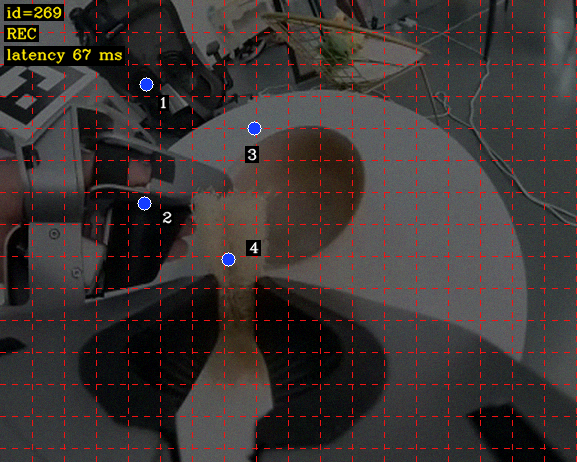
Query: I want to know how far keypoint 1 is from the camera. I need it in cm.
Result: 80.9 cm from the camera.
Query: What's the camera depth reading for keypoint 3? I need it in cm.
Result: About 29.1 cm.
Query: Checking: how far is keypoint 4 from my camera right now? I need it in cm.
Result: Depth: 10.6 cm.
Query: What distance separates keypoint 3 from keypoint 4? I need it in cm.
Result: It comes to 24.4 cm.
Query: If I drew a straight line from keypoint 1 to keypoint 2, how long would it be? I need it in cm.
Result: That's roughly 116.6 cm.
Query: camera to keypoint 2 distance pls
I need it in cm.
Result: Depth: 10.9 cm.
